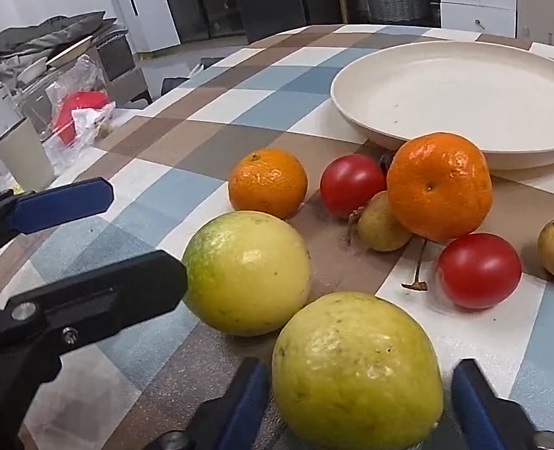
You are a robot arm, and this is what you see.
Question: What's the distance to the spot at pixel (207,158) from the camera position? (in inches) Return JSON.
Answer: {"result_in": 11.9}

Question: Estimate the distance from the camera to the cream plate at (471,96). (in inches) Return JSON.
Answer: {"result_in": 10.6}

Question: What's the length of the vector from the spot at pixel (191,11) to the spot at pixel (404,62)? (in inches) Return JSON.
Answer: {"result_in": 126.8}

Question: So how far away from us is the spot at pixel (353,273) in this picture? (in inches) Return JSON.
Answer: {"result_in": 6.9}

Question: Of the spot at pixel (191,11) and the spot at pixel (50,198), is the latter farther from the camera? Return JSON.
Answer: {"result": false}

Question: If you stretched a string from the spot at pixel (353,273) straight to the cream plate at (471,96), how long would it be? (in inches) Return JSON.
Answer: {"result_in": 7.8}

